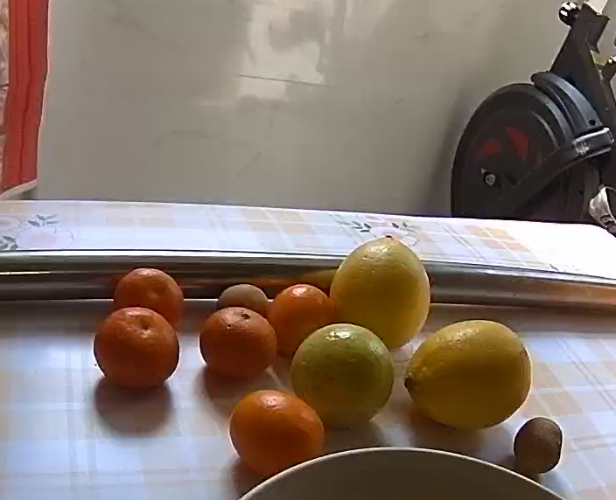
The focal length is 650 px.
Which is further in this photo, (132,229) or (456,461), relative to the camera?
(132,229)

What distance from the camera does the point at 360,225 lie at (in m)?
0.531

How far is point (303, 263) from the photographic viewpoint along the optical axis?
1.253 ft

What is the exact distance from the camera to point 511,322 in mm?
434

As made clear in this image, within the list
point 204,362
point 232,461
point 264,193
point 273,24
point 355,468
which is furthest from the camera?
point 264,193

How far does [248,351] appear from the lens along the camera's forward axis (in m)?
0.305

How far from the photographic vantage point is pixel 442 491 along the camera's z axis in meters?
0.254

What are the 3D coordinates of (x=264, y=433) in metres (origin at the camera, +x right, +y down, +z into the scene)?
(-0.017, 0.072, 0.251)

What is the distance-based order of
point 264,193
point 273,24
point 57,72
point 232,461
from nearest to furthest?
1. point 232,461
2. point 57,72
3. point 273,24
4. point 264,193

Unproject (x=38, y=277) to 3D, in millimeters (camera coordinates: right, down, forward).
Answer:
(-141, 11, 326)

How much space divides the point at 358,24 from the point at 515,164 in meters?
0.472

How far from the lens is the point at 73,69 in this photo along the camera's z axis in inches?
50.27

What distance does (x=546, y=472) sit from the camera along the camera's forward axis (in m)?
0.304

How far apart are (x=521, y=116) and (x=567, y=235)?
2.587 ft

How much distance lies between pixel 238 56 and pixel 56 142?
17.23 inches

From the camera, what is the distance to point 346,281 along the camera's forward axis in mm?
351

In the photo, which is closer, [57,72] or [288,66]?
[57,72]

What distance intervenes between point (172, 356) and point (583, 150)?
42.97 inches

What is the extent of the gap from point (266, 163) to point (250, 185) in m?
0.066

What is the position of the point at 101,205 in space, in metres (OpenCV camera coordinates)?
(-0.152, -0.036, 0.473)

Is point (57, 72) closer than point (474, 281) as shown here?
No

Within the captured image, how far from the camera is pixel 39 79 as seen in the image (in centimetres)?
108.9

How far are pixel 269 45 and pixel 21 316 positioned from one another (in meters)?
1.206
